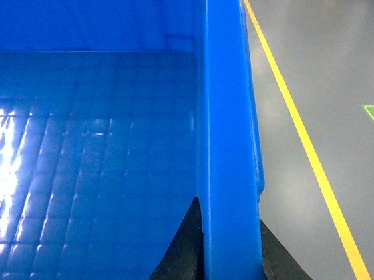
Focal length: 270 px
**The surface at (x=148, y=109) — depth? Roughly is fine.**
It's about 11 inches away.

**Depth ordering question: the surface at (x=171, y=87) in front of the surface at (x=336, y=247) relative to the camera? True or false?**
true

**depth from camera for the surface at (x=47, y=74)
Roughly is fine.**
Depth: 12 inches.

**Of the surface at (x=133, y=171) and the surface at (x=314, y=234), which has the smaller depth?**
Closer: the surface at (x=133, y=171)

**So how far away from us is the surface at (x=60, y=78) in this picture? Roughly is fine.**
12 inches from the camera.

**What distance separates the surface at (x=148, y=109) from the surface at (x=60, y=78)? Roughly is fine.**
Straight line: 4 inches.

